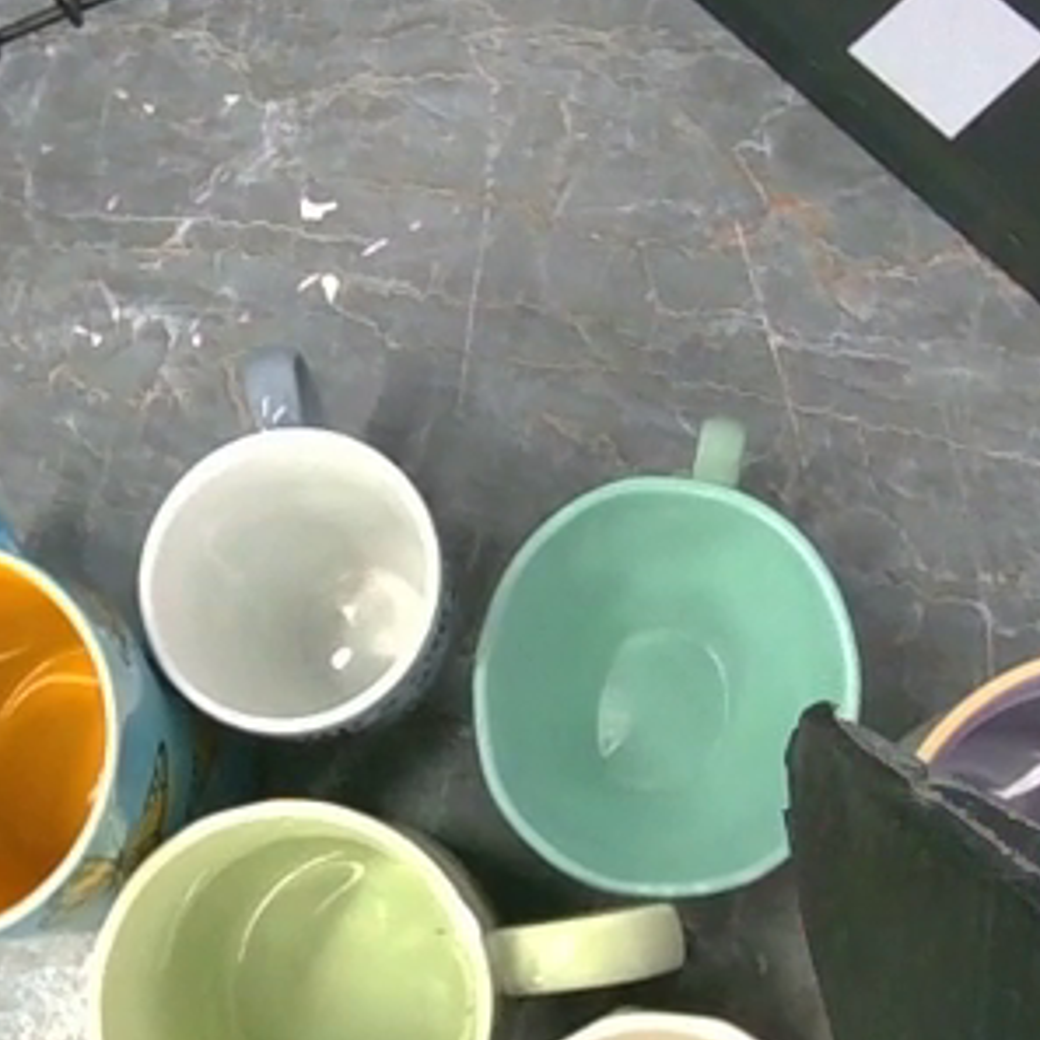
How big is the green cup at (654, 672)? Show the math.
True size ≈ 9.3 cm
Endpoints: (561, 513), (769, 866)
Size in pixels = sqrt((769 - 561)^2 + (866 - 513)^2) = 410 px
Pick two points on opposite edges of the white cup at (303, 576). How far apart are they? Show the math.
True size ≈ 6.8 cm
Endpoints: (220, 718), (377, 453)
Size in pixels = sqrt((377 - 220)^2 + (718 - 453)^2) = 308 px
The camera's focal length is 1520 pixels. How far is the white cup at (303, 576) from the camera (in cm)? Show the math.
Distance = focal length * true size / size in pixels = 1520 * 6.8 / 308 = 33.6 cm
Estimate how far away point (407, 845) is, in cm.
31.9
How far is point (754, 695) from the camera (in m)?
0.381
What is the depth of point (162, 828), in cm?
33.9
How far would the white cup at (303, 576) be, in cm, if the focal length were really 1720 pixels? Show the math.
Distance = focal length * true size / size in pixels = 1720 * 6.8 / 308 = 38.0 cm
